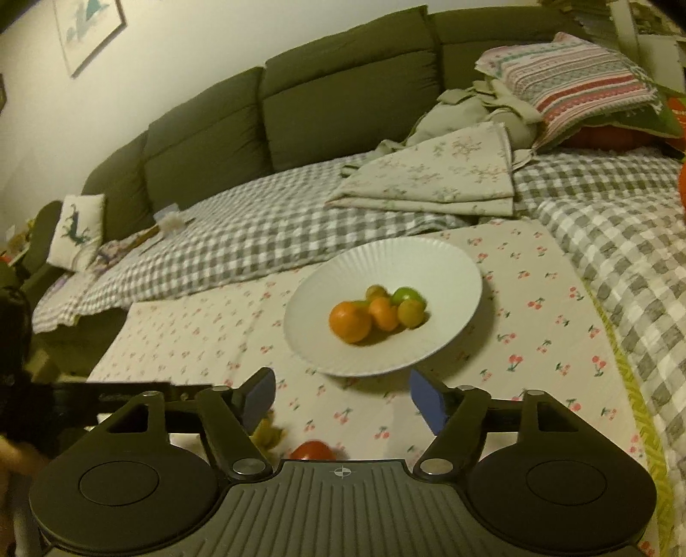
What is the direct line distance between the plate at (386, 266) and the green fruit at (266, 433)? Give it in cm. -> 24.0 cm
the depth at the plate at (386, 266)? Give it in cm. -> 39.4 cm
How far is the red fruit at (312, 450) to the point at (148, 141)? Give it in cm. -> 142.5 cm
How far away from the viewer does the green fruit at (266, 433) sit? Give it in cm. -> 26.5 cm
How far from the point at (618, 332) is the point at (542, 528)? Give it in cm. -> 26.7 cm
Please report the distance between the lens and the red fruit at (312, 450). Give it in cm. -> 22.0 cm
